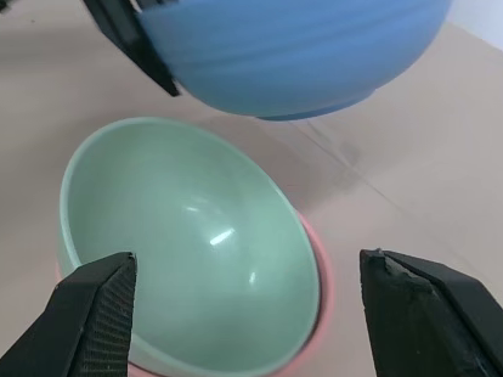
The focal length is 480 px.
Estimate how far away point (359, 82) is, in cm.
18.6
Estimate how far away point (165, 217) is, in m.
0.26
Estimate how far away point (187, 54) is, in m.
0.19
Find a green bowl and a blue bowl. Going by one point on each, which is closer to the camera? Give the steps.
Green bowl: at (185, 238), depth ~ 25.9 cm
Blue bowl: at (306, 27), depth ~ 16.5 cm
Depths: 16.5 < 25.9
Closer to the camera: blue bowl
